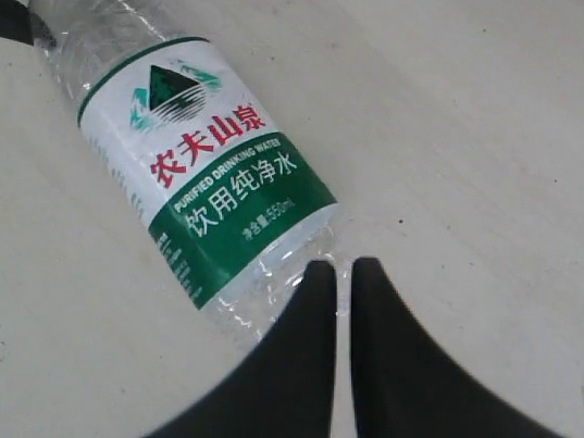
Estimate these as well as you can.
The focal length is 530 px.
To get the tool pointing straight at the bottle at <195, 166>, which way do I go and by how much?
Answer: That's 5.1 cm left and 0.2 cm up.
Along the approach vector, what's the offset from the TCP to the bottle at <195, 166>?
Answer: About 7.5 cm, forward only.
